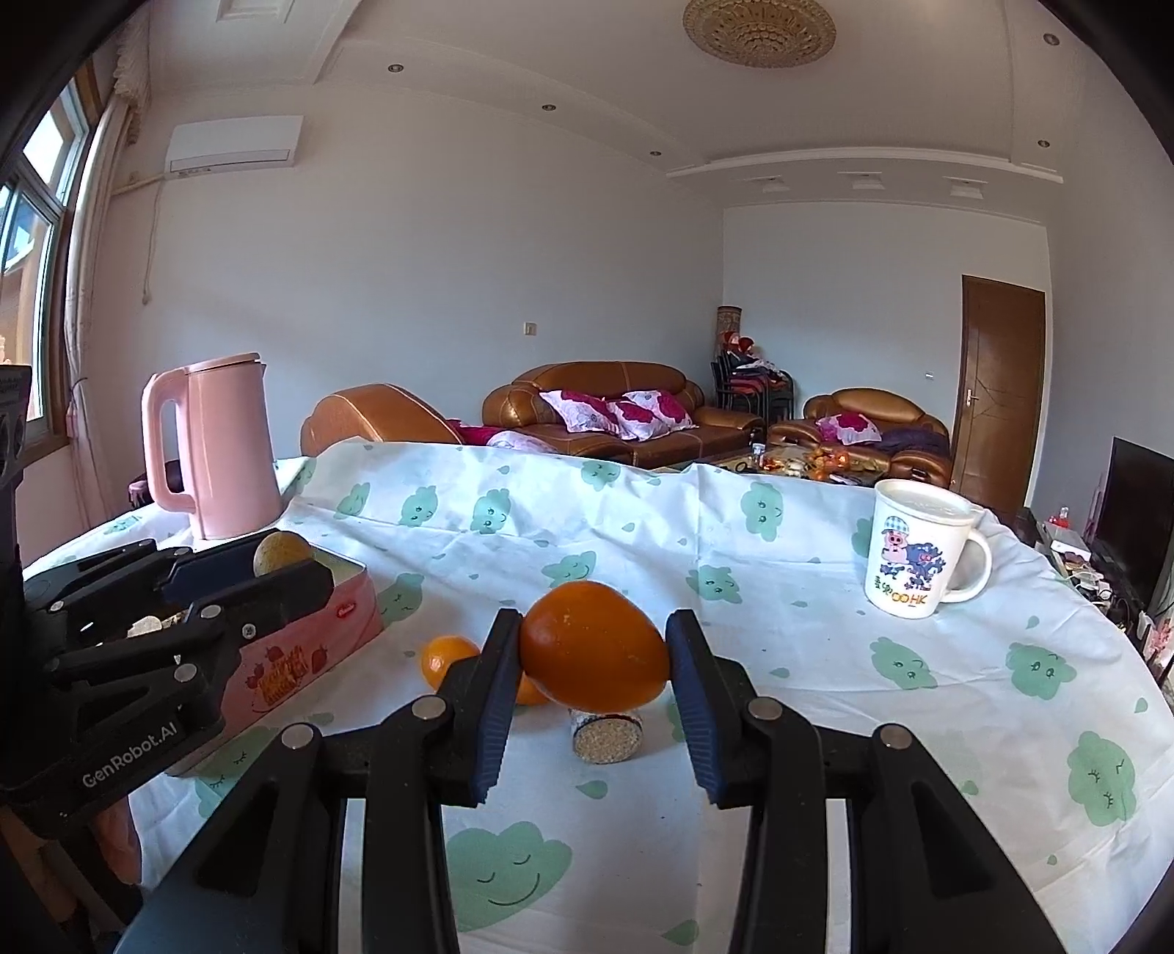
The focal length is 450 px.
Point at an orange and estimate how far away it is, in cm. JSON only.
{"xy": [593, 650], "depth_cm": 10.5}
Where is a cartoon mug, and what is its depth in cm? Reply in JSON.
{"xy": [923, 525], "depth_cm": 27.3}
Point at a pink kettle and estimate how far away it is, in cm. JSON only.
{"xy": [230, 494], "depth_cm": 40.8}
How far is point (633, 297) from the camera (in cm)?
355.2
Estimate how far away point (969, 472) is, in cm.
295.2
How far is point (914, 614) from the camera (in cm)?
29.7
